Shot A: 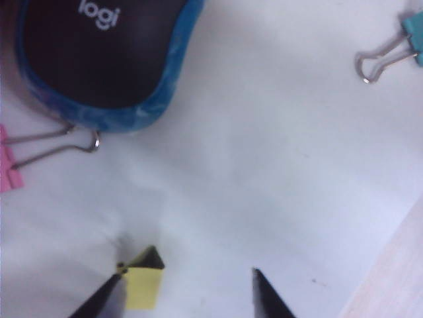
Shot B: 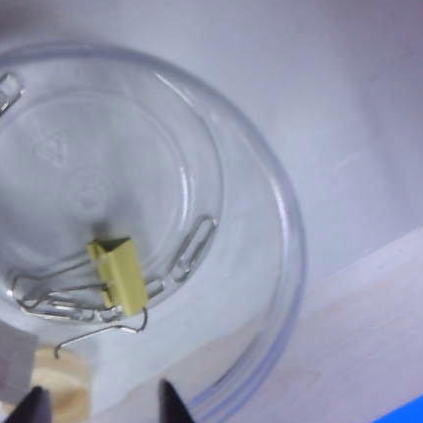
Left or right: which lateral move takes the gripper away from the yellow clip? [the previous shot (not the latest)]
Right.
